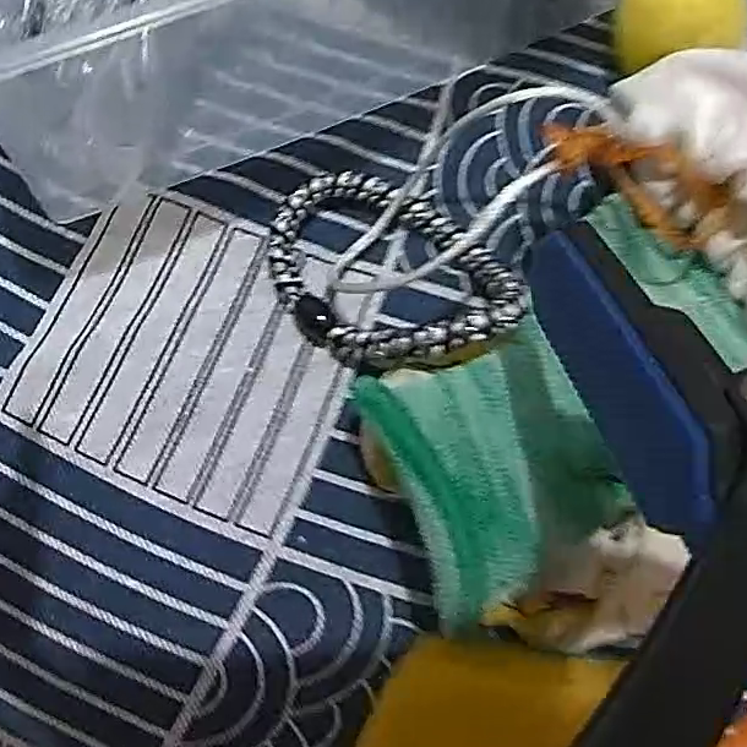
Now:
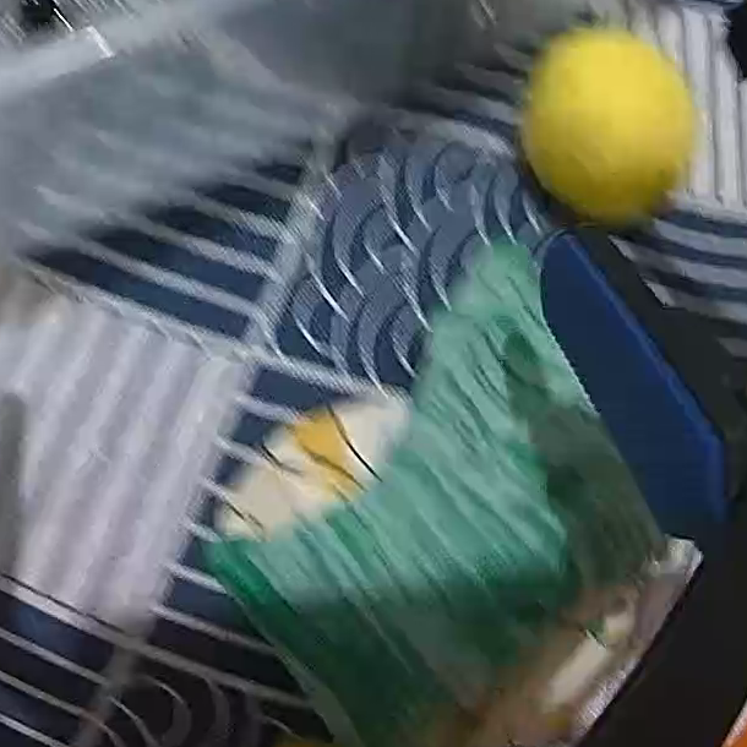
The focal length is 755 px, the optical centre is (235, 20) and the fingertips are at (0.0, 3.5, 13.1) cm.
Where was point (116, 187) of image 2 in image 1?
[257, 129]
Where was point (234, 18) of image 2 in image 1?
out of view
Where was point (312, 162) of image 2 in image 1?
[439, 110]
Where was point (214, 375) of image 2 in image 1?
[357, 295]
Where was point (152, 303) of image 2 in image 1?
[295, 231]
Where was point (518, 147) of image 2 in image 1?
[612, 95]
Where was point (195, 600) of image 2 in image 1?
[336, 504]
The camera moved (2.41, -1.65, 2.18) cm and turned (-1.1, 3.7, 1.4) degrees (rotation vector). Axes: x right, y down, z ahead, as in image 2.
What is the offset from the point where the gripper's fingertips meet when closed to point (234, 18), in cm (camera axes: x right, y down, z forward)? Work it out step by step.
Same point in image 1: out of view, so can't triangulate
Depth by eye: about 13.8 cm
Right of the camera = (x - centre x) * depth / focal length = (234 - 235) * 13.8 / 755 = 0.0 cm
Down from the camera = (y - centre y) * depth / focal length = (18 - 20) * 13.8 / 755 = 0.0 cm
Offset = (right, down, depth) - fingertips = (0.0, 0.0, 13.8) - (0.0, 3.5, 13.1) = (0.0, -3.5, 0.7) cm
Would the fingertips close on that exact spot? no
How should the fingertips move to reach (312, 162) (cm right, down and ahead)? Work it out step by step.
Same point in image 1: (439, 110)
Lens distortion: small
Without the rotation = (439, 110) rotated by (1.1, -3.7, -1.4) degrees = (389, 90)
Disparity in x = 389 - 312 = 77 px
Pixels from centre = 389 - 235 = 154 px
Depth = (focal length * move right - pixels from centre * move ahead) / disparity = (755 * 2.41 - 154 * 2.18) / 77 = (1819.55 - 335.72) / 77 = 1483.83 / 77 = 19.3 cm
Right of the camera = (x - centre x) * depth / focal length = (312 - 235) * 19.3 / 755 = 2.0 cm
Down from the camera = (y - centre y) * depth / focal length = (162 - 20) * 19.3 / 755 = 3.6 cm
Offset = (right, down, depth) - fingertips = (2.0, 3.6, 19.3) - (0.0, 3.5, 13.1) = (2.0, 0.1, 6.2) cm
Would the fingertips close on that exact spot? no
